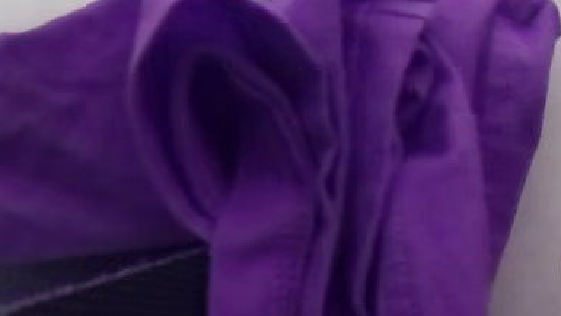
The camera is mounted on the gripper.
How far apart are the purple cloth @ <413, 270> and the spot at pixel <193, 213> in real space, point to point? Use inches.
1.6 inches
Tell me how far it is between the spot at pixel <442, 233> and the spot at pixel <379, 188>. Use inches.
0.5 inches
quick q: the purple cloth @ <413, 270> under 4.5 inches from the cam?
yes
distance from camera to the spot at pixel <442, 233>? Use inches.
3.0 inches
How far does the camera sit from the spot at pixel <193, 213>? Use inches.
3.5 inches
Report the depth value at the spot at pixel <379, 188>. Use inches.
3.1 inches
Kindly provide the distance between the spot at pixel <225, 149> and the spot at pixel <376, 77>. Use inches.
1.2 inches
